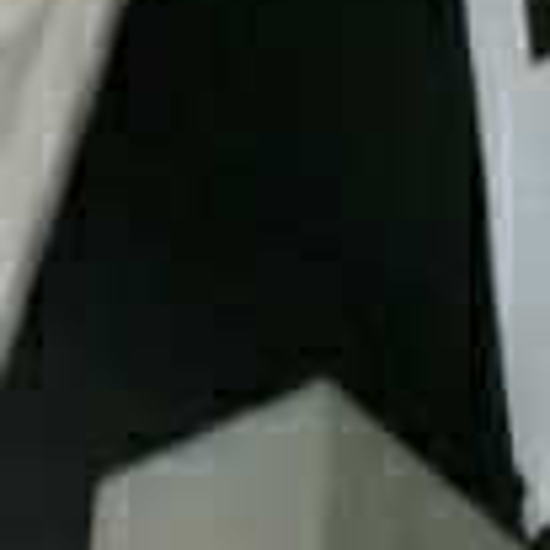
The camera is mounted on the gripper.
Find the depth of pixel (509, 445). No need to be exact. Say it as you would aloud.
Six inches.
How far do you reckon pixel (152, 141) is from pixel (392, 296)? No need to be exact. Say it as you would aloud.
Two inches.
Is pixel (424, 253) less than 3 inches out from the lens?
Nope.
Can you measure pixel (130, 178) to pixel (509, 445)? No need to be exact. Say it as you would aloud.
Three inches.
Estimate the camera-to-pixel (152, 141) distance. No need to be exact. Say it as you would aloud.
Six inches.
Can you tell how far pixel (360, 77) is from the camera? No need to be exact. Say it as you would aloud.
Six inches.
